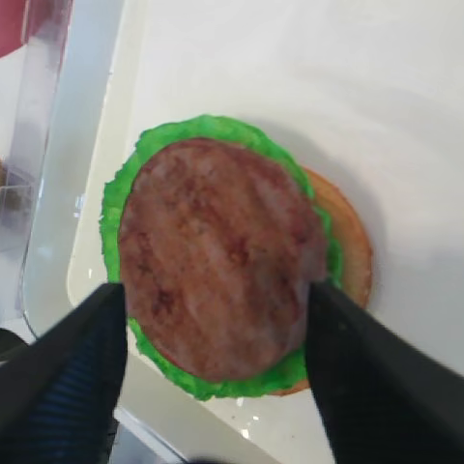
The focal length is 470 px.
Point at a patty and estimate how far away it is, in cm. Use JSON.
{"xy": [221, 239], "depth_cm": 15.9}
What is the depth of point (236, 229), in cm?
15.6
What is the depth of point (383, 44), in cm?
17.3
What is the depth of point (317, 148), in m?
0.191
